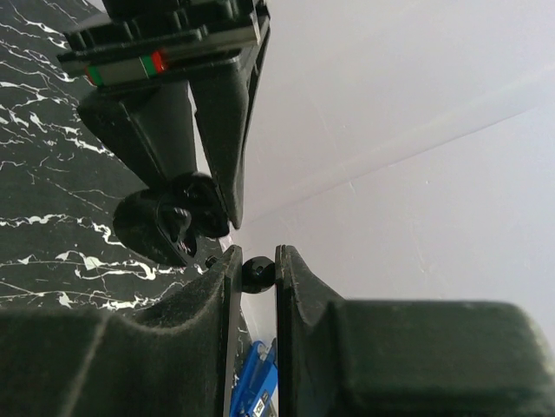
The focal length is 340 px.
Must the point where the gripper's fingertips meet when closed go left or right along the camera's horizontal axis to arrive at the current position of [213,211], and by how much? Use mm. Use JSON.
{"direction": "left", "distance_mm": 24}

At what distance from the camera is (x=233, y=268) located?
109 mm

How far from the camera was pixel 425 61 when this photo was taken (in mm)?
523

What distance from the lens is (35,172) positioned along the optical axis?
12.81 inches

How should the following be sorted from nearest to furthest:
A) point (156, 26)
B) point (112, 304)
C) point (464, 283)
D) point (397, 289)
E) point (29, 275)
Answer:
1. point (156, 26)
2. point (29, 275)
3. point (112, 304)
4. point (464, 283)
5. point (397, 289)

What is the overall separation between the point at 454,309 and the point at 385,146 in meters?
0.535

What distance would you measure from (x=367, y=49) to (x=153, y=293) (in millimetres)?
493

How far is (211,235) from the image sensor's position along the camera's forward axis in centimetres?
18.2

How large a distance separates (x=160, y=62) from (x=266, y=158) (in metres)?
0.483

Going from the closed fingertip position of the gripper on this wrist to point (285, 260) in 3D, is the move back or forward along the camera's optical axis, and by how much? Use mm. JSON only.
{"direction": "back", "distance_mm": 32}

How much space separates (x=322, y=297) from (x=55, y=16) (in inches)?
21.45

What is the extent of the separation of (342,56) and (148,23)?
51.3 cm

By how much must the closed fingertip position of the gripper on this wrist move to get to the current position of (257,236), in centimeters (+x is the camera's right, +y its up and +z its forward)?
(-2.9, -2.7, 44.7)

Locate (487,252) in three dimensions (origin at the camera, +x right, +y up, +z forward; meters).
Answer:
(0.287, -0.055, 0.463)

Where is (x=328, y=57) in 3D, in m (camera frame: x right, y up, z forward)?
(0.086, 0.264, 0.584)

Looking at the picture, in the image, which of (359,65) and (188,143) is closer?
(188,143)

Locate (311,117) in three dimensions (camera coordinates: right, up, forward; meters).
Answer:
(0.058, 0.161, 0.585)

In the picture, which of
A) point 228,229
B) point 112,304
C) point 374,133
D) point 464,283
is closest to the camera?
point 228,229

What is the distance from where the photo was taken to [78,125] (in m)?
0.399

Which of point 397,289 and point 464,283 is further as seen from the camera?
point 397,289

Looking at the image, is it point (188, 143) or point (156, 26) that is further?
point (188, 143)

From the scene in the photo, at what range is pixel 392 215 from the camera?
1.706ft

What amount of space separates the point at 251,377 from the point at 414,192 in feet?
1.171

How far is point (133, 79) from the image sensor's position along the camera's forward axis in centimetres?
13.0

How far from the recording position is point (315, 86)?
0.588m

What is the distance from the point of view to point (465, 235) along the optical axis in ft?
1.563

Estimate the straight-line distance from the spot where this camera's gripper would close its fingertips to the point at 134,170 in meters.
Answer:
0.069
